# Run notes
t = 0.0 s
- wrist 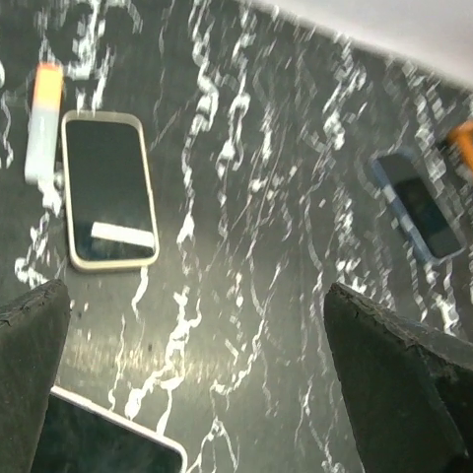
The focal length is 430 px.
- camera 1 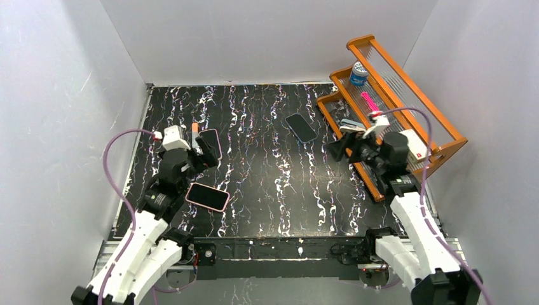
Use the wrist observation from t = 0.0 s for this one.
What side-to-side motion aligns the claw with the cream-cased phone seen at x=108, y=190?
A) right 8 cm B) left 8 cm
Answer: B)
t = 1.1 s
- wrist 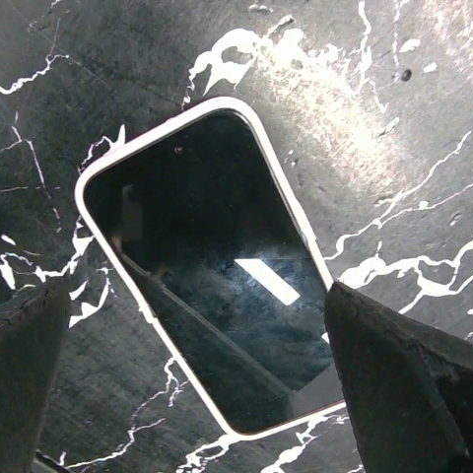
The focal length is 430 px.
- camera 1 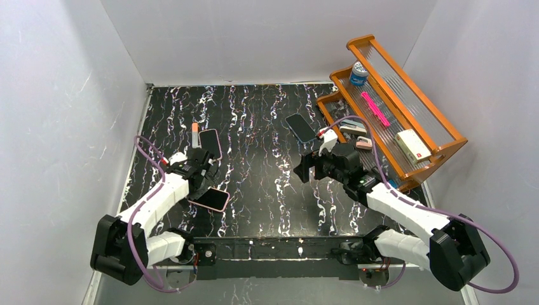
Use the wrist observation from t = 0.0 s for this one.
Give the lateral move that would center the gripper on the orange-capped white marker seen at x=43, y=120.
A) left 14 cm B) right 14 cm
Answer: A)
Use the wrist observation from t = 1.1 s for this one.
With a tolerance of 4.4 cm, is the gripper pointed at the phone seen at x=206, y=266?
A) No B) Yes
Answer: B)
